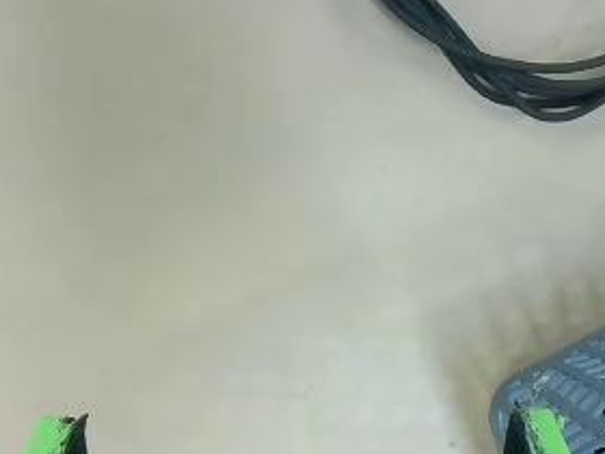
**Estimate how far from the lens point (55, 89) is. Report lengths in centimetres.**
31.7 centimetres.

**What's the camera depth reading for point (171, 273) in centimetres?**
32.7 centimetres.

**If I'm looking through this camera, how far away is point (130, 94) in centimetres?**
32.1 centimetres.

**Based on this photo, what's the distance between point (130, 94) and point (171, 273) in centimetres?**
7.7 centimetres.

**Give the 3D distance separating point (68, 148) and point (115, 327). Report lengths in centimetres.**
7.9 centimetres.

